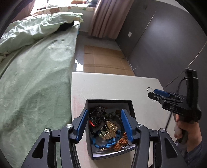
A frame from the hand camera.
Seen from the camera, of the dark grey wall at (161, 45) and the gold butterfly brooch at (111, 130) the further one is the dark grey wall.
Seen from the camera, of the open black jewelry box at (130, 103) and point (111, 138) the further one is the open black jewelry box at (130, 103).
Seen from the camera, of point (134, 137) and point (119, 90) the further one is point (119, 90).
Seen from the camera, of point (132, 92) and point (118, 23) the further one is point (118, 23).
